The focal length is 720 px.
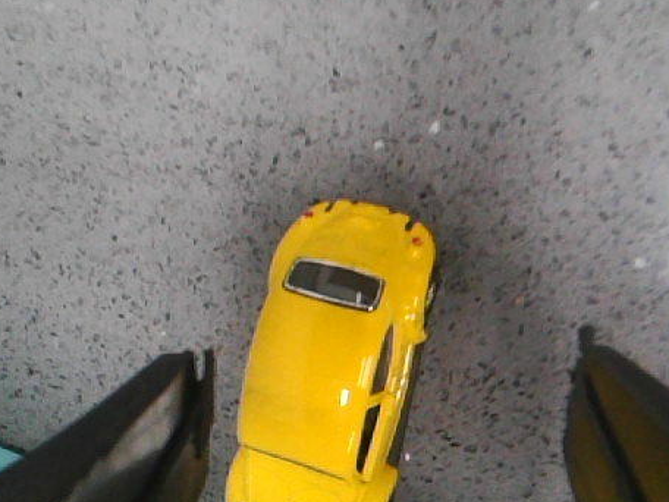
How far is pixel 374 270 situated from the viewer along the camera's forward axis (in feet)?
0.622

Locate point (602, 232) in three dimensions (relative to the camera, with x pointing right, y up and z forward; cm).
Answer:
(7.4, 0.5, 19.5)

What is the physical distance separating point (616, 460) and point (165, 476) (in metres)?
0.060

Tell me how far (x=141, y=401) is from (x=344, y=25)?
0.504 ft

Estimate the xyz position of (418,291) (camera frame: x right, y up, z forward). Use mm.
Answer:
(23, -11, 191)

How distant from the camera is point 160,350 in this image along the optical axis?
0.811ft

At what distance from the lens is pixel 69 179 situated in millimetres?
255

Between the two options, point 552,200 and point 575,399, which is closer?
point 575,399

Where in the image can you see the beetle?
(335,379)

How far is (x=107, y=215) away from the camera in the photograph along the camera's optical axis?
0.821 ft

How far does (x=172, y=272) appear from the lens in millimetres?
244

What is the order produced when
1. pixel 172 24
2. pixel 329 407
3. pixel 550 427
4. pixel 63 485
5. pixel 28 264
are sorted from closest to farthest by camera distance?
pixel 63 485
pixel 329 407
pixel 550 427
pixel 172 24
pixel 28 264

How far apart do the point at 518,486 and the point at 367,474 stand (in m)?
0.048

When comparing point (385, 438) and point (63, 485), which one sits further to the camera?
point (385, 438)

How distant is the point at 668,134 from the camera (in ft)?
0.616

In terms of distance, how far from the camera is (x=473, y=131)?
206 millimetres

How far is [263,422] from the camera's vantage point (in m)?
0.192

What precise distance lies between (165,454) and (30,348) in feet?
0.619
